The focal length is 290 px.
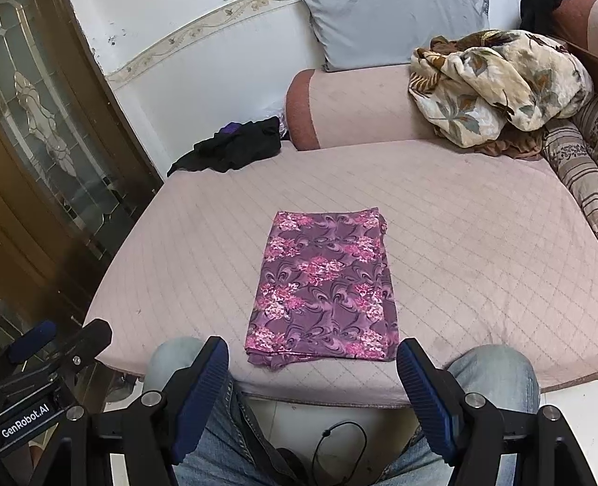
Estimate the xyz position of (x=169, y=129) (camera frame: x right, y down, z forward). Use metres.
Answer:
(-0.654, -0.579, 1.271)

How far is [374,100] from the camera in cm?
77.4

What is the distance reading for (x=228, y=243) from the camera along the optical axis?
2.155ft

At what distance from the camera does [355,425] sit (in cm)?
63.6

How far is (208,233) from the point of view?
0.710m

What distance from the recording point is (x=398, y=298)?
432 mm

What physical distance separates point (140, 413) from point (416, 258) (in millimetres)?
485

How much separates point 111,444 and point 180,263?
0.647 meters

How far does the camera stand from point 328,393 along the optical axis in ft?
1.303

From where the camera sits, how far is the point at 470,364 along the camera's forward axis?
0.988ft

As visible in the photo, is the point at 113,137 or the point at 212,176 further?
the point at 113,137

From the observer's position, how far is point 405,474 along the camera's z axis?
8.84 inches

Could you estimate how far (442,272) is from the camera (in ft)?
1.449

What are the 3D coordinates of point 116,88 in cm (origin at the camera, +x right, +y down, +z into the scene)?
(-88.6, -76.0, 103.5)

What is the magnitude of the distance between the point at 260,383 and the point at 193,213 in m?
0.551

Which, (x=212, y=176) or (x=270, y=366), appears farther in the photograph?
(x=212, y=176)

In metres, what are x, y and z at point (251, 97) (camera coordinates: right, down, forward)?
(-0.205, -0.620, 1.106)

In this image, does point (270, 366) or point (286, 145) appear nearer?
point (270, 366)

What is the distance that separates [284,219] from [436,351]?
35.5cm

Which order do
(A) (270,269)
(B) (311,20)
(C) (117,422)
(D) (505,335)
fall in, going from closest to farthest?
(C) (117,422), (D) (505,335), (A) (270,269), (B) (311,20)

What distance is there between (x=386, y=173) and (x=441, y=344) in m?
0.454

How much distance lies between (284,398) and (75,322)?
93.3 centimetres

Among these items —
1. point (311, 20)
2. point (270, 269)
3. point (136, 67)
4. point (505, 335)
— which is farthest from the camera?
point (136, 67)
